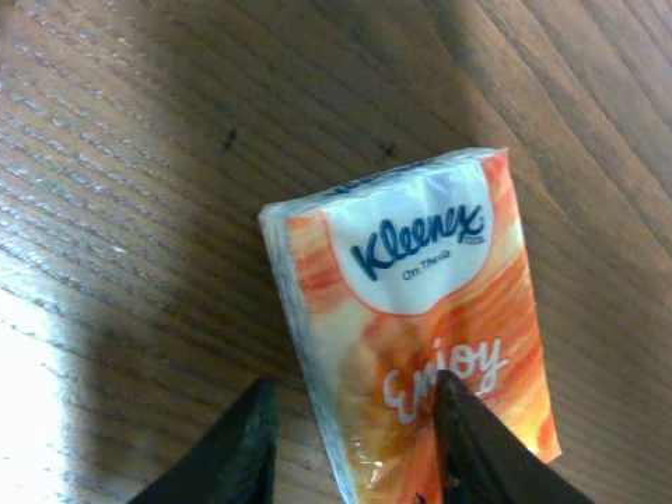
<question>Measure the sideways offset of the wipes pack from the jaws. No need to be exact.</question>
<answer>right: 1 cm</answer>
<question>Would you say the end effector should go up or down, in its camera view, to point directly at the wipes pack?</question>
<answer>up</answer>
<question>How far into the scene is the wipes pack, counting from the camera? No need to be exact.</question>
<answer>9 cm</answer>
